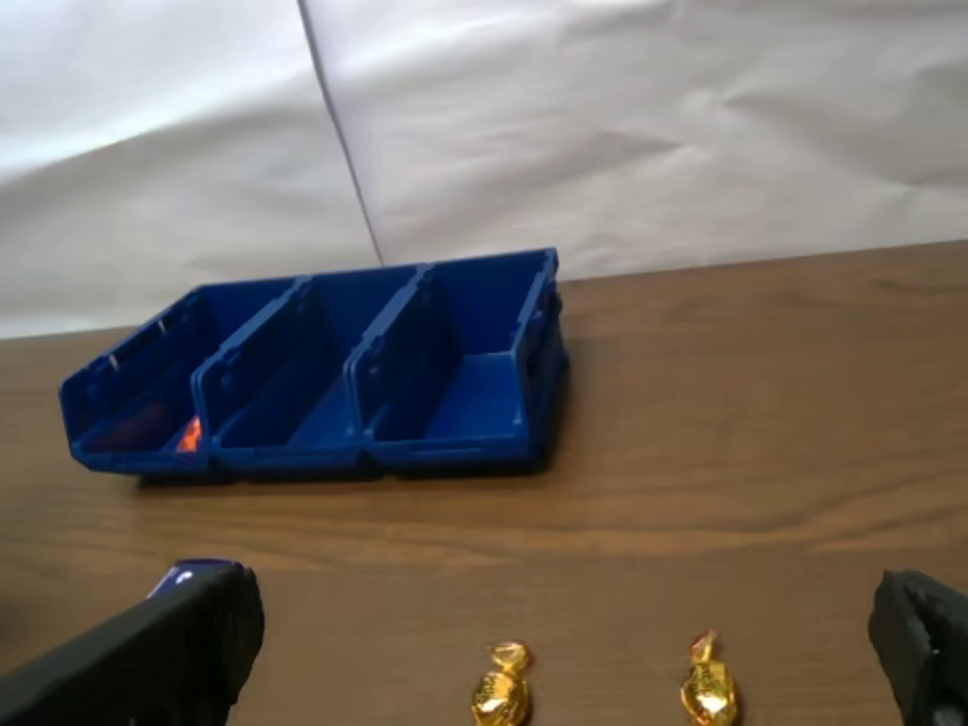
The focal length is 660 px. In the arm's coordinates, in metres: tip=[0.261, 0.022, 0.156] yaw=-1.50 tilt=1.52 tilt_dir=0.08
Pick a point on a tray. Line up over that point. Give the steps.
Tray: at (317, 374)
Where the gripper would land: below the image
Gap right in the image ≈ -0.224 m
Gap up in the image ≈ 0.343 m
Image right, in the arm's axes = (cos(yaw), sin(yaw)) = (cos(-1.50), sin(-1.50)) = (0.071, -0.997)
Image up, in the arm's axes = (-sin(yaw), cos(yaw)) = (0.997, 0.071)
Move = gap right * image right + gap up * image up = -0.224 * (0.071, -0.997) + 0.343 * (0.997, 0.071) = (0.326, 0.248) m
New position = tip + move = (0.261, 0.022) + (0.326, 0.248) = (0.587, 0.270) m
Length of the move = sqrt(0.326^2 + 0.248^2) = 0.410 m
Lined up to begin with (within 0.02 m)? 0.410 >= 0.02, so no
